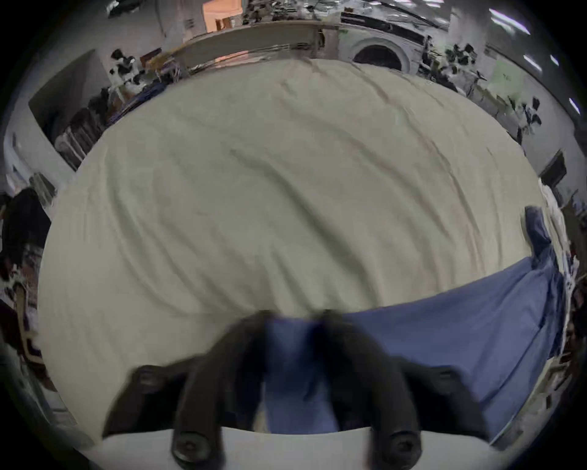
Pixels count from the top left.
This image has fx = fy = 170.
far object the spot at [215, 110] vs the spot at [313, 209] = The spot at [215, 110].
the spot at [149, 207] depth value = 14.3 centimeters.
the spot at [278, 204] → the spot at [149, 207] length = 14.2 centimeters.
the spot at [273, 252] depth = 12.3 centimeters.
